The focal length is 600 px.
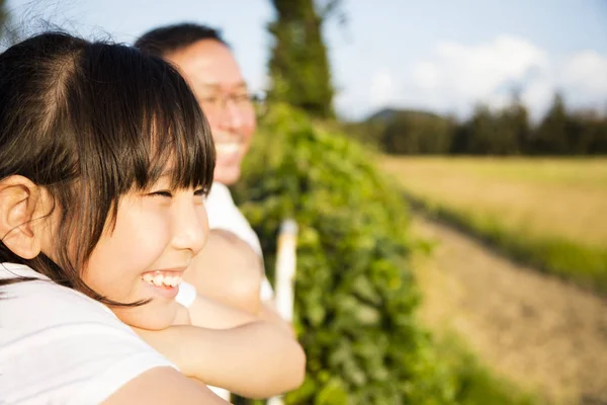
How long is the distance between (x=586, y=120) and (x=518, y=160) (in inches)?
324

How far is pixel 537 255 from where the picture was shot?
14.2 metres

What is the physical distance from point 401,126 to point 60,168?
48447 mm

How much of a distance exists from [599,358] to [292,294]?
23.7 ft

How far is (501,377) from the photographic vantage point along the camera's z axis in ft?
22.3

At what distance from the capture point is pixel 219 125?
187 cm

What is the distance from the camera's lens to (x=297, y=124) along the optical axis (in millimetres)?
3795

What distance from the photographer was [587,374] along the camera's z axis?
787cm

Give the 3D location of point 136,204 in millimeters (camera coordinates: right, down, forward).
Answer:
(-261, 2, 935)

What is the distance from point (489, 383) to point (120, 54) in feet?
17.8

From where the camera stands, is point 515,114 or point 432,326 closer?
point 432,326

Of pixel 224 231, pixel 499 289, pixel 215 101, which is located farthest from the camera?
pixel 499 289

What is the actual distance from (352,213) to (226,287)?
196cm

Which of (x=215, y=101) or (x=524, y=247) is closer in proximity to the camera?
(x=215, y=101)

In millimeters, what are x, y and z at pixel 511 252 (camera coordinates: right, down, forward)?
(5250, 1265, 15164)

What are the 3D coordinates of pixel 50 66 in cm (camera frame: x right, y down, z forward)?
(-40, -22, 95)

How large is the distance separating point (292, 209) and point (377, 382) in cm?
95

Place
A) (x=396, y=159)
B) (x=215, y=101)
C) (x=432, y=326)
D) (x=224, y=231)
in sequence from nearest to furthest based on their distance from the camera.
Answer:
(x=224, y=231) < (x=215, y=101) < (x=432, y=326) < (x=396, y=159)

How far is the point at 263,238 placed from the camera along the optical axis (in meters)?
3.12

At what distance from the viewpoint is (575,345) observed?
8875 millimetres

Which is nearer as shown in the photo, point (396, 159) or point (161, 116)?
point (161, 116)

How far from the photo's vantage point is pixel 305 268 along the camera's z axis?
9.49 ft

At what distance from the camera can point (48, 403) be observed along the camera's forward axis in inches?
27.9
